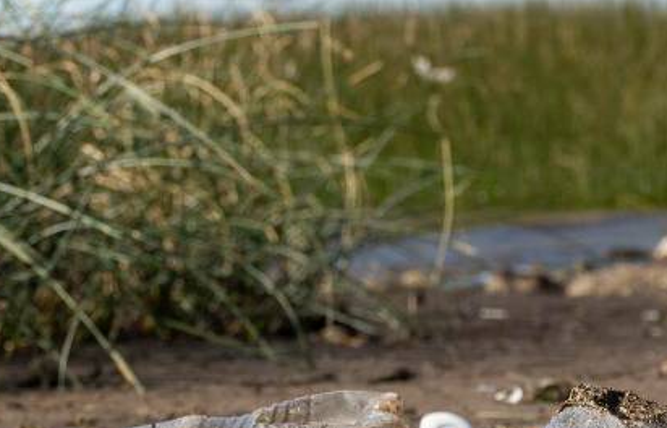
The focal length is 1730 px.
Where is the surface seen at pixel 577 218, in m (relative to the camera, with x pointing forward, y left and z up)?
(13.86, -1.96, -0.03)

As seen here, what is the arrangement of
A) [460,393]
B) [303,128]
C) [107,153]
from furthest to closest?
[303,128]
[107,153]
[460,393]

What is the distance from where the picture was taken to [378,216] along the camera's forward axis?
6608 millimetres

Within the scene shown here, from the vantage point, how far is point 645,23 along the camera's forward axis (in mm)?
20006

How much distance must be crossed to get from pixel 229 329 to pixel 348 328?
49 cm

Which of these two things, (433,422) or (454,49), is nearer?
(433,422)

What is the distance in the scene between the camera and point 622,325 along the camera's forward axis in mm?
7178

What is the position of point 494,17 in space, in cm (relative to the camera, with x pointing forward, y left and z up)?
(1999, -186, 227)

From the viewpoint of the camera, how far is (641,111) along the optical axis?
681 inches

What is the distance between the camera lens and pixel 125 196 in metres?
6.02

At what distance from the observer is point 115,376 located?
228 inches

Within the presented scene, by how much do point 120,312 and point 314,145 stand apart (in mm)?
1524

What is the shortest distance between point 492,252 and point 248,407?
6672 millimetres

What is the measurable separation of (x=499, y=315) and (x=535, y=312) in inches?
8.8

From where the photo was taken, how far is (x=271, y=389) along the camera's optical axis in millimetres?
5333

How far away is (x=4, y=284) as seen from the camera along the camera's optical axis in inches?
219

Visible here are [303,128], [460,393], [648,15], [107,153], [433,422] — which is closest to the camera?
[433,422]

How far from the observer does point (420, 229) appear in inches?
266

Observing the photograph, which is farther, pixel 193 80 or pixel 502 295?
pixel 502 295

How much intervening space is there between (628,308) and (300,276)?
1.93 m

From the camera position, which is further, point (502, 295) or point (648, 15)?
point (648, 15)

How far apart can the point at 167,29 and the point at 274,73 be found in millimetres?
1064

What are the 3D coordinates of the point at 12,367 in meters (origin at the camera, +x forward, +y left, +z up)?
(6.20, 1.16, -0.55)
